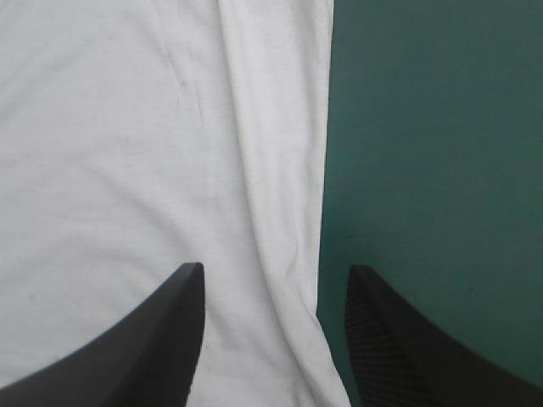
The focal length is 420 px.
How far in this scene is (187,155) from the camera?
315 mm

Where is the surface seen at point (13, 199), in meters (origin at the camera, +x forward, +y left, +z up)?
(0.330, 0.200, -0.012)

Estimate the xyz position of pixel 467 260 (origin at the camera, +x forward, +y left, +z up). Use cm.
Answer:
(28.7, -13.3, -5.2)

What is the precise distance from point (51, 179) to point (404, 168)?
0.875ft

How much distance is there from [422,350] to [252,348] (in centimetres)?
24.2

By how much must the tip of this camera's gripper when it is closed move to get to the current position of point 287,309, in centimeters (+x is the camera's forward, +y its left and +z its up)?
(16.9, -1.0, -5.5)

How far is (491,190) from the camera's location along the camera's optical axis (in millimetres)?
289

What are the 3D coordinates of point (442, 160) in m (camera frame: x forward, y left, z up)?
(0.295, -0.120, 0.016)

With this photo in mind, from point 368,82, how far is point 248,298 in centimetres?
18.0

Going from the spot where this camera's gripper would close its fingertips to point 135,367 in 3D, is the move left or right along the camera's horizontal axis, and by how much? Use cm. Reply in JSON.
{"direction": "left", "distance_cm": 2.4}

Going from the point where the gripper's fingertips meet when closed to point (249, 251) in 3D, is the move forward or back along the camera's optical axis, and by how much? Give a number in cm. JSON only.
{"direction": "forward", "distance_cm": 18.1}

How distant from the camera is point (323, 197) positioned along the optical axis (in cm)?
30.5

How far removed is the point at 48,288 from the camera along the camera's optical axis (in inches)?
12.63

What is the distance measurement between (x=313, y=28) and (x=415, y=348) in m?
0.279

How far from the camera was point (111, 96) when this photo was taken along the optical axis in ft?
1.083

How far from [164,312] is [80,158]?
0.273m

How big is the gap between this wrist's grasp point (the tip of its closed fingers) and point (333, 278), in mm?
186

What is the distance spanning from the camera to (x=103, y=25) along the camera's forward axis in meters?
0.337

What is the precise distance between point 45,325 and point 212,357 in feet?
0.428

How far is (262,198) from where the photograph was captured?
0.304m

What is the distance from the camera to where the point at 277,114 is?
312 mm

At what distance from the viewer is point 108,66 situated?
333 mm
